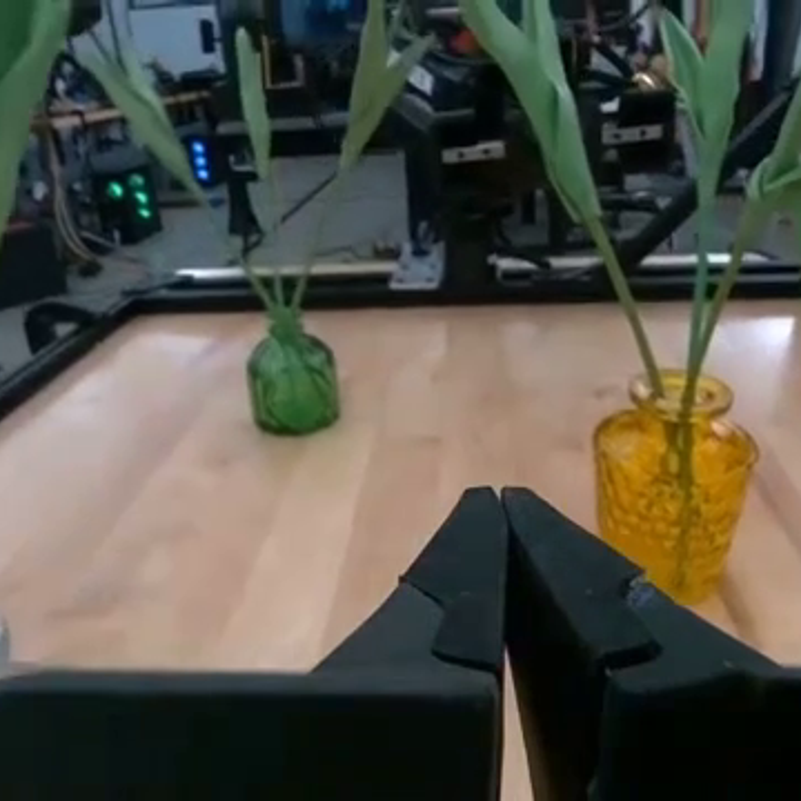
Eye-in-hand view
(1) Sweeping a ruler's edge bottom-to-top across the picture, which object does it meet first, the green leaf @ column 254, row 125 or the green vase?
Solution: the green vase
(2) Which side of centre would the green leaf appear on in a copy of this photo wrongly mirrored left-to-right once, right or left?
Solution: right
